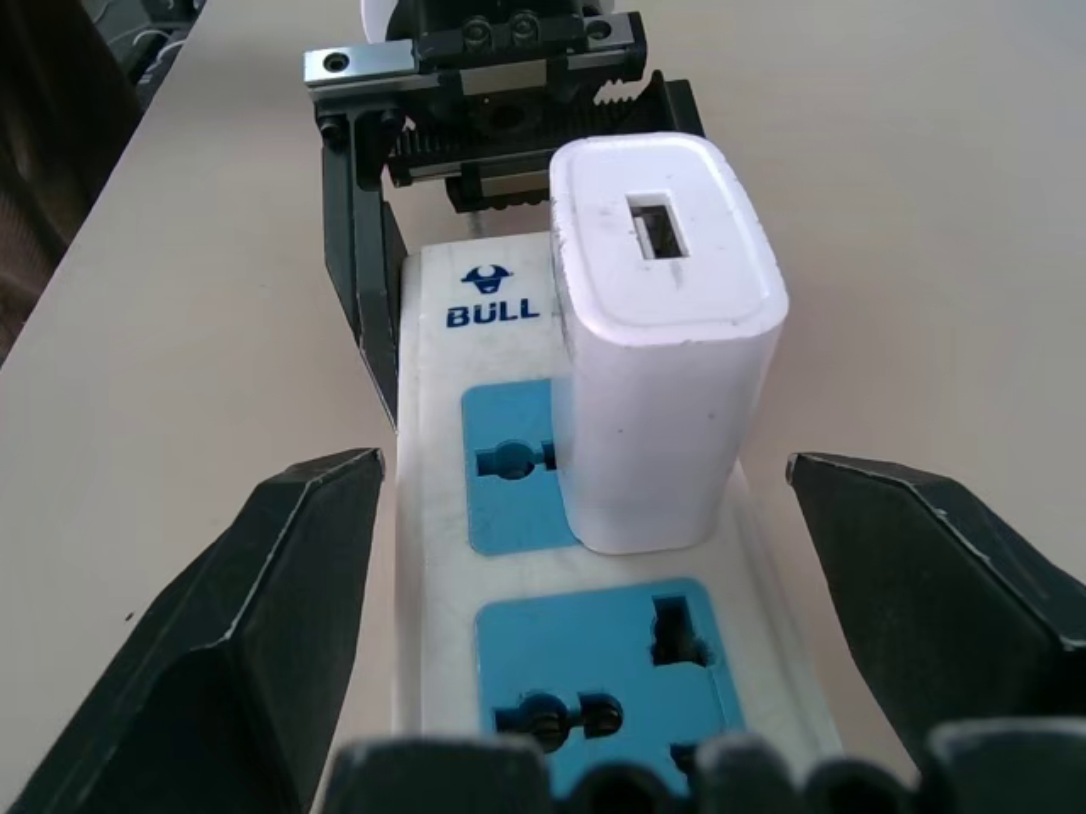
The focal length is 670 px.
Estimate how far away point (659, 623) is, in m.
0.095
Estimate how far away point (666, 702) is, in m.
0.083
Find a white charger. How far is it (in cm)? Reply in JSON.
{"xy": [672, 297], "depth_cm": 7.9}
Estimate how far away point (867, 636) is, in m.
0.083
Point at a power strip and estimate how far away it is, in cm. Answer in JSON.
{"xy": [481, 326], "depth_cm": 12.7}
